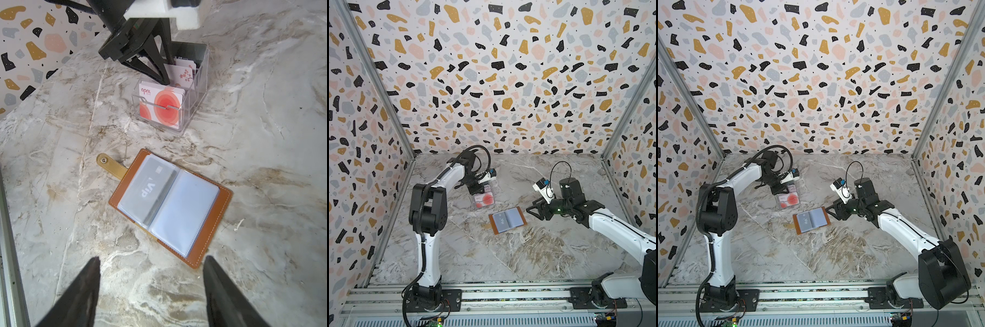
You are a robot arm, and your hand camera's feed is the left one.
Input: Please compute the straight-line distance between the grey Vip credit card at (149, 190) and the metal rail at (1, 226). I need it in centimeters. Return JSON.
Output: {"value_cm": 31.2}
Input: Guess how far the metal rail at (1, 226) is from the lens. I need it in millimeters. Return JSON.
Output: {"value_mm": 339}
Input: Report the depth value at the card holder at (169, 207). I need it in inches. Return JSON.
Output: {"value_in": 10.0}
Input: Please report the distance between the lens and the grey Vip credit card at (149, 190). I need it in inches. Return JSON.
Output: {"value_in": 10.8}
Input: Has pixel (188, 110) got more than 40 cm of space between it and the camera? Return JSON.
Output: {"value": false}
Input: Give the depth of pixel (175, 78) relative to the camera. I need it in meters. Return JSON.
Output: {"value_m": 0.297}
